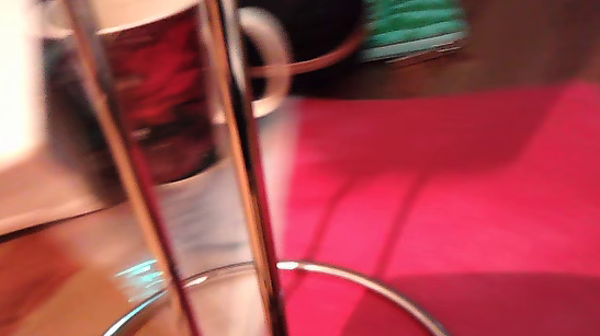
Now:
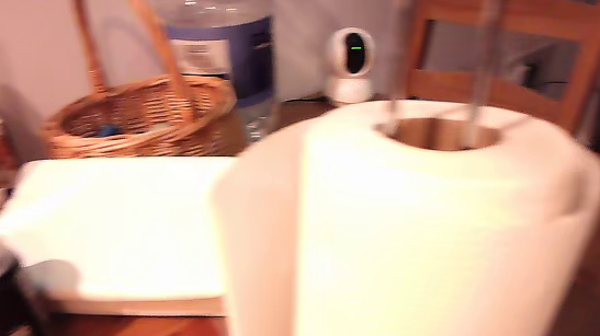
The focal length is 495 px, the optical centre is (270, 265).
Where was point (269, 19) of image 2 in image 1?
out of view
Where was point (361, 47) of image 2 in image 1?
out of view
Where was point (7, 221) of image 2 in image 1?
out of view
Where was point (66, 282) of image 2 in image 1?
out of view
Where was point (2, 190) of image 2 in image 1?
out of view
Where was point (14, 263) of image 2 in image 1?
out of view
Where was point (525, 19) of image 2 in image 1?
out of view
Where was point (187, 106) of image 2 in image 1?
out of view
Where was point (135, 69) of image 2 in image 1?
out of view
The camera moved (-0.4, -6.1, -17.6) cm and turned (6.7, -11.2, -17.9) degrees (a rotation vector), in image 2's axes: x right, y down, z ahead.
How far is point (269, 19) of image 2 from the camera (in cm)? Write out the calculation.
Match in image 1: out of view, so can't triangulate
Depth: about 63.3 cm
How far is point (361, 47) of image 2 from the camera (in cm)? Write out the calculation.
Match in image 1: out of view, so can't triangulate
Depth: about 79.3 cm
